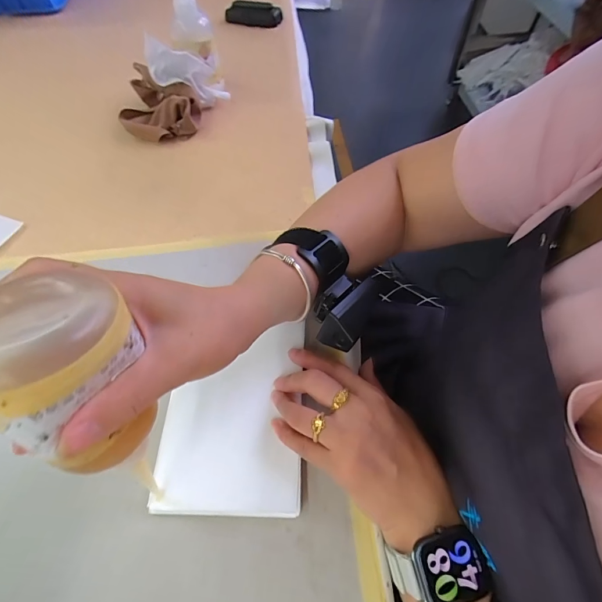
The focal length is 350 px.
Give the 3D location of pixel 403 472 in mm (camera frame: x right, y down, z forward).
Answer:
(70, 117, 238)

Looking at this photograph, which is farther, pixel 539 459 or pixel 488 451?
pixel 488 451

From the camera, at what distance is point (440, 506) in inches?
9.16

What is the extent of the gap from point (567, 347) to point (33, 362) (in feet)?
0.842

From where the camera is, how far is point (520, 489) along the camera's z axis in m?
0.187

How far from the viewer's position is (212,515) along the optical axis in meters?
0.255

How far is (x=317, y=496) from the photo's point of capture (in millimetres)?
262

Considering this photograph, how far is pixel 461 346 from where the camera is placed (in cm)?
26.9

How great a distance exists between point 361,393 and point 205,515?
145mm

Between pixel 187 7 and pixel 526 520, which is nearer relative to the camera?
pixel 526 520

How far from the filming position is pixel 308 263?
255 mm

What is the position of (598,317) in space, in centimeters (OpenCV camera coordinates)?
(15.8, 0.9, 18.5)

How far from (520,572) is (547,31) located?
1.983 m

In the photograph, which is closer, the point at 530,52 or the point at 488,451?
the point at 488,451

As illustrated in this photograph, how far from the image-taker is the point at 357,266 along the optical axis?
0.983 ft

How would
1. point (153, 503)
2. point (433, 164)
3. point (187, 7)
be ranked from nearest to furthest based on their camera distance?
1. point (153, 503)
2. point (433, 164)
3. point (187, 7)

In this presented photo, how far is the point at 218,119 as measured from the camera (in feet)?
1.644

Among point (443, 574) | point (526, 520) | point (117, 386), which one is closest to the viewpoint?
point (117, 386)

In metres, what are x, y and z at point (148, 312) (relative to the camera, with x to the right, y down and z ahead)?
(-0.081, 0.006, 0.184)

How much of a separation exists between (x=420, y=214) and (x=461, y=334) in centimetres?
11.1

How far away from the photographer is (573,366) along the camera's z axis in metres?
0.192

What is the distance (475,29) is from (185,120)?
5.959 feet

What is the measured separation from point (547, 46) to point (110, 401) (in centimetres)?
196.1
